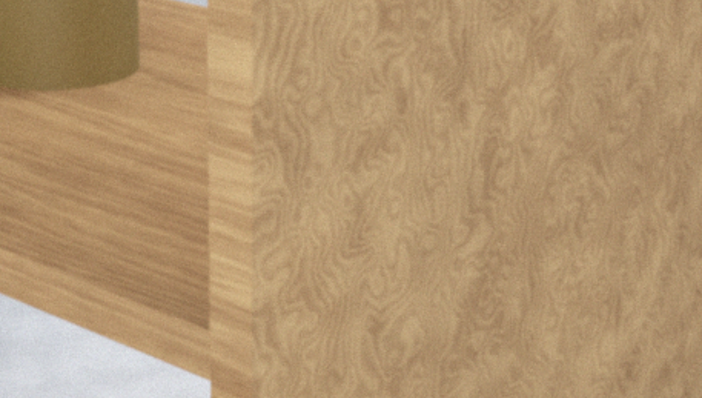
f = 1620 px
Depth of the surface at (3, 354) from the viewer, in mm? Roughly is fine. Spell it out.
One thousand one hundred fifty-six millimetres.
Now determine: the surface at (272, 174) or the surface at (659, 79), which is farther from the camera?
The surface at (659, 79).
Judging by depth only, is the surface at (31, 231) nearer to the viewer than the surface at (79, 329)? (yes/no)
Yes.
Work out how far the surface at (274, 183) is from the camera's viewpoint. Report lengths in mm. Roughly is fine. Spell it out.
Four hundred thirty-one millimetres.
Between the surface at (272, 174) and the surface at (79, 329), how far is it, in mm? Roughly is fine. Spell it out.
Seven hundred ninety-eight millimetres.
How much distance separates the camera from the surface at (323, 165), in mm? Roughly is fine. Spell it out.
Four hundred forty-six millimetres.
